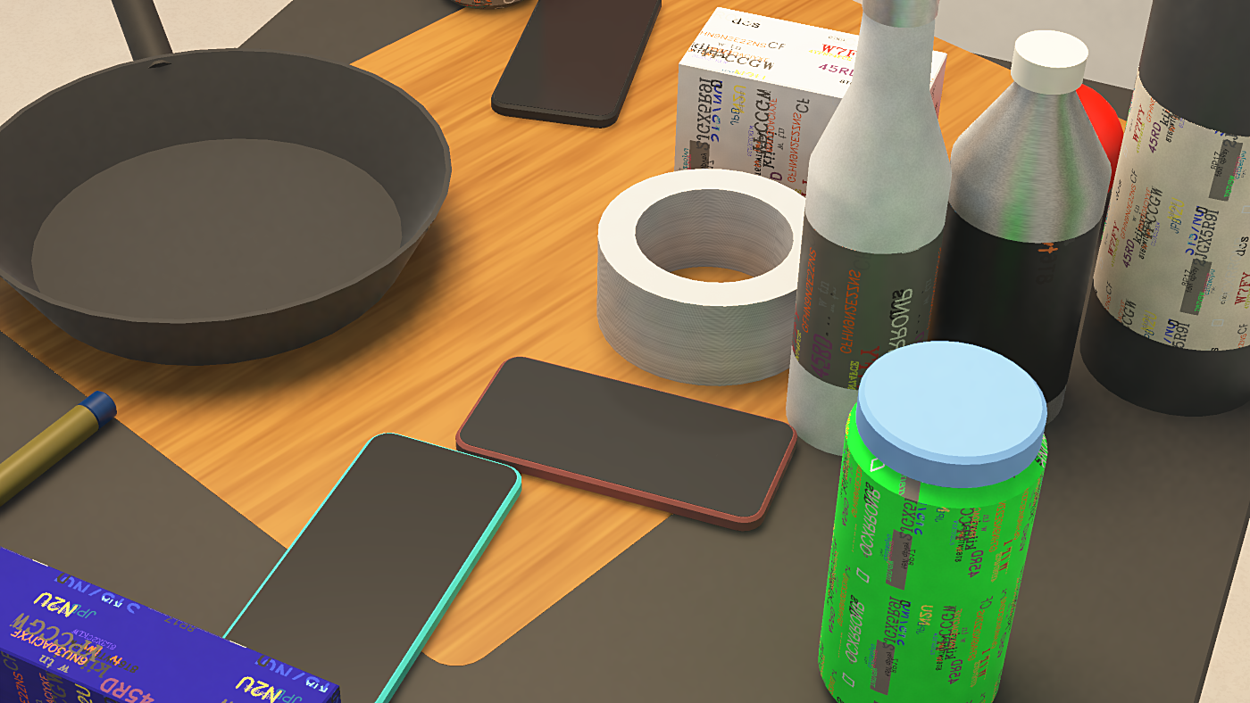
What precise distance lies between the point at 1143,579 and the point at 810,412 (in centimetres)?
16.2

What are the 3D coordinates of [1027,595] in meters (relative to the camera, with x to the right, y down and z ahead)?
(0.170, 0.103, 0.834)

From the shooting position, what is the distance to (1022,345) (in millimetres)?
878

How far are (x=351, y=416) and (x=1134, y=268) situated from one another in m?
0.363

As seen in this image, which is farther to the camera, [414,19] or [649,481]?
[414,19]

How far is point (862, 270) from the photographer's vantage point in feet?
2.730

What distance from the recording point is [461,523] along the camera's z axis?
84.9cm

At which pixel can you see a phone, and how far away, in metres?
[379, 565], 0.829 metres

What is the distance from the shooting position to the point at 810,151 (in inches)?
39.88

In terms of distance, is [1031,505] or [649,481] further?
[649,481]

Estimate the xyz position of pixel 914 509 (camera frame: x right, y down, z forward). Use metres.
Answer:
(0.102, 0.056, 0.695)

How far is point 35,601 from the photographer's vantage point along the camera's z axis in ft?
2.525

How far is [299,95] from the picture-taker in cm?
107.5

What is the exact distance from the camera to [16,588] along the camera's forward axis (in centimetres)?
77.5

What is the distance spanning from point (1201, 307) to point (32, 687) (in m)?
0.522

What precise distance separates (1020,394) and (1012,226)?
0.150 m

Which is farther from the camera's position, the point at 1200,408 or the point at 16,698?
the point at 1200,408

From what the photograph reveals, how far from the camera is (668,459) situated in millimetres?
883
